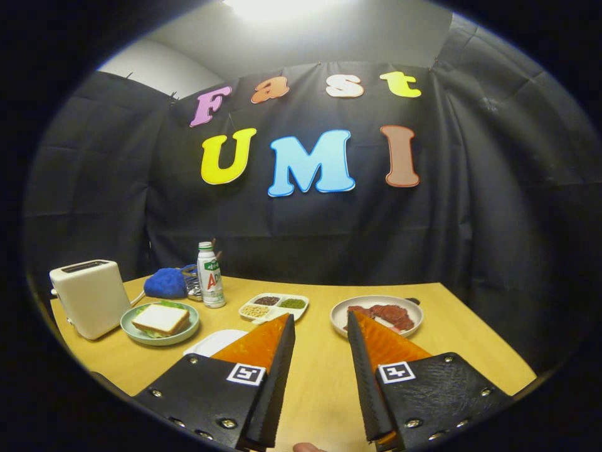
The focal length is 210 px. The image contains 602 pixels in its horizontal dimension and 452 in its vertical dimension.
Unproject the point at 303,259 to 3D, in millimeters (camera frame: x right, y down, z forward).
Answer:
(7, 153, 810)

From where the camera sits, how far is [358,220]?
754 millimetres

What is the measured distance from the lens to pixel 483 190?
56.6 centimetres

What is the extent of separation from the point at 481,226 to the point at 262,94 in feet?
4.217

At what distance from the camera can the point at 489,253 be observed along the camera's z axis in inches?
21.34

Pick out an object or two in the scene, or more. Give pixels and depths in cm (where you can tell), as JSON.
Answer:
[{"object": "round tray", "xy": [343, 311]}, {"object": "toaster", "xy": [89, 296]}, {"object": "plate", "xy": [133, 331]}, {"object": "wooden bench", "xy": [318, 376], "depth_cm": 23.8}]

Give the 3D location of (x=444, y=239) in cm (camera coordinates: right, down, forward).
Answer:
(55.8, 5.6, 66.3)

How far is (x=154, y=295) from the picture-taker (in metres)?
0.516

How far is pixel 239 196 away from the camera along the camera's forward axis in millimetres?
888

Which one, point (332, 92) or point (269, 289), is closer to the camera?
point (269, 289)

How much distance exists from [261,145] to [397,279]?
883 mm

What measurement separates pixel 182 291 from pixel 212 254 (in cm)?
20.6

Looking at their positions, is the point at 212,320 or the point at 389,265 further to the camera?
the point at 389,265

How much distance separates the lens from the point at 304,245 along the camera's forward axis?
808 mm

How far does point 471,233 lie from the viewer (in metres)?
0.621

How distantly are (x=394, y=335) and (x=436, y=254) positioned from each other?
2.483ft

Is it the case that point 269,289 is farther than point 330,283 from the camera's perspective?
No

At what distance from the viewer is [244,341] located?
0.093 m
